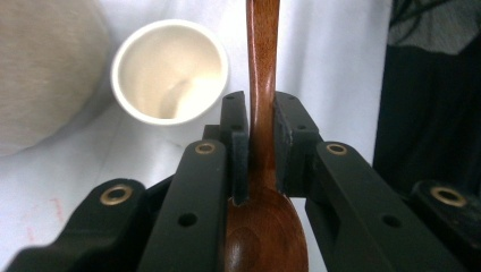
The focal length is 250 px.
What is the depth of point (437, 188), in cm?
6.5
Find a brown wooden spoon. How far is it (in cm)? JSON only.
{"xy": [266, 247], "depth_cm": 9.8}
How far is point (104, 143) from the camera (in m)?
0.194
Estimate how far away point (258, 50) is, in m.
0.095
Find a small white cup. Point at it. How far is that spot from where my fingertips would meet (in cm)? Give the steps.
Where the fingertips would meet: pixel (251, 125), depth ≈ 10.8 cm
Small white cup: pixel (170, 66), depth ≈ 17.5 cm
Forward = object depth − fingertip depth = 17.5 − 10.8 = 6.7 cm
Right of the fingertips ≈ -5.4 cm
Down from the fingertips ≈ -4.5 cm
Straight-line distance = √(forward² + right² + down²) = √(6.7² + (-5.4)² + (-4.5)²) = 9.7 cm
